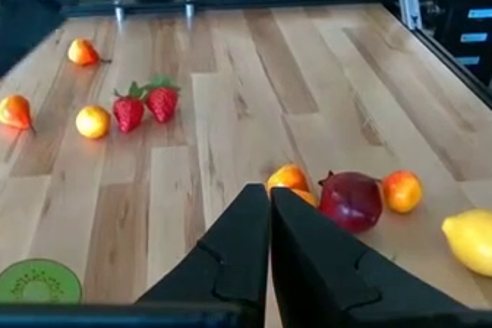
[request] Which direction along the image's vertical axis must the gripper shift to point at the halved kiwi at pixel (35, 281)?
[reply] Down.
[request] Is the orange fruit at pixel (91, 116) right of the gripper or left of it?
[reply] Left.
[request] Find the left/right offset of the halved kiwi at pixel (35, 281) relative to the tips of the gripper.
[reply] Left: 12.5 centimeters.
[request] Guess how far the orange fruit at pixel (91, 116) is from the lens.
[reply] 45.8 centimeters.
